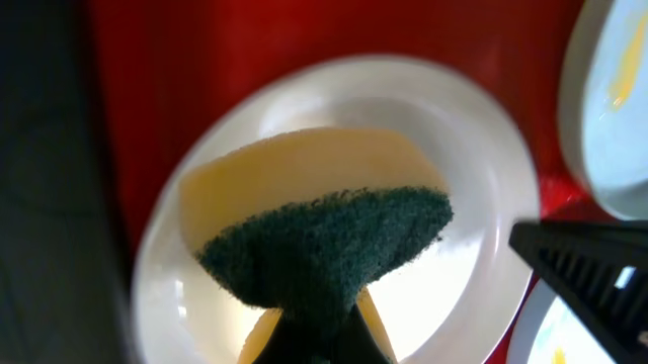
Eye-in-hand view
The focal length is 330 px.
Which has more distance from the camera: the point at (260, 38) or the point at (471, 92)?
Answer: point at (471, 92)
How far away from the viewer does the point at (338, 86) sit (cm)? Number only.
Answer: 13.4
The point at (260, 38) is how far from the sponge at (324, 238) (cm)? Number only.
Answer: 9.2
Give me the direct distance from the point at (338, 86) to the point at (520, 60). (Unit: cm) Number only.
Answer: 9.9
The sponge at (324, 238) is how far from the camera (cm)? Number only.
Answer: 6.8
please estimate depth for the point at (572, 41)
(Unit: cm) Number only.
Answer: 16.3
